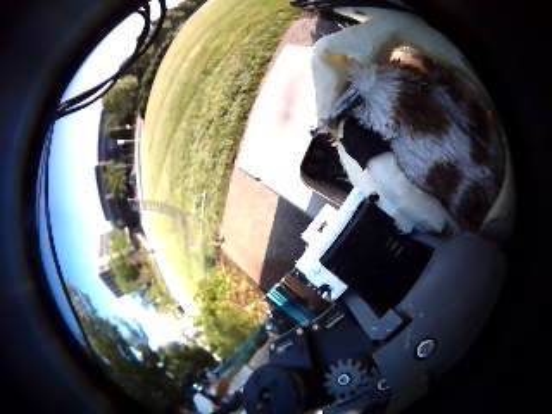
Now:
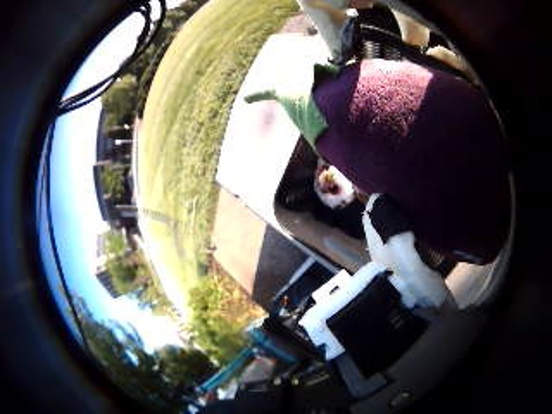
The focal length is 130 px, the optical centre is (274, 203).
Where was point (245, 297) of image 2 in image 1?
[252, 288]
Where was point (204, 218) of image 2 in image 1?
[213, 211]
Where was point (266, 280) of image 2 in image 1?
[274, 267]
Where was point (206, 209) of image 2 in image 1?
[215, 202]
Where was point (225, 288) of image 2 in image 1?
[232, 279]
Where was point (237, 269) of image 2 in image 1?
[245, 260]
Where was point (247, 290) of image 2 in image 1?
[255, 280]
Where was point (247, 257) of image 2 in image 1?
[256, 246]
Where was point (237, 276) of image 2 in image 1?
[245, 267]
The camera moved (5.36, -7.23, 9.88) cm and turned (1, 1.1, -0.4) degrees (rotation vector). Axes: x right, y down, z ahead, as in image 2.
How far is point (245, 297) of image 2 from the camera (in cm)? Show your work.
Same point in image 1: (252, 288)
Lens distortion: too large to triangulate
Depth ≈ 166.0 cm
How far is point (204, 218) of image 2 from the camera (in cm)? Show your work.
Same point in image 1: (213, 211)
Lens distortion: too large to triangulate
Depth ≈ 163.8 cm
